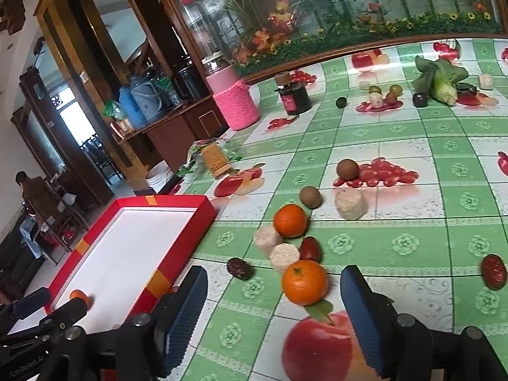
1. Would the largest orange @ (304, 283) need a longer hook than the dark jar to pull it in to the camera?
no
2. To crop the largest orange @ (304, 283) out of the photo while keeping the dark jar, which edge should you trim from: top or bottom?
bottom
